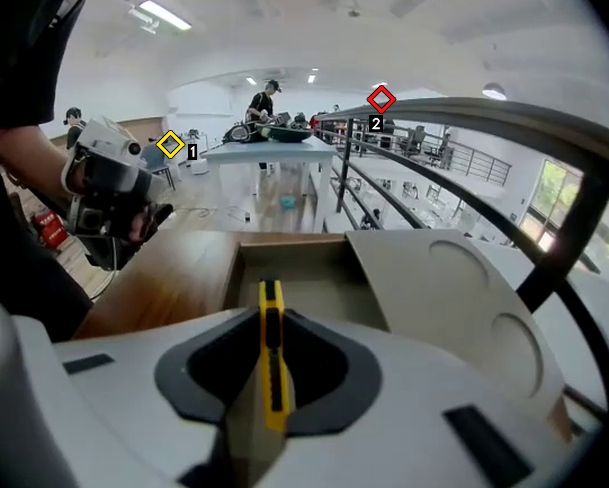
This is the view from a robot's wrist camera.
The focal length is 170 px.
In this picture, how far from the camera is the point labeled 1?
The depth is 2.31 metres.
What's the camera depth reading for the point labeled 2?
Around 4.24 metres.
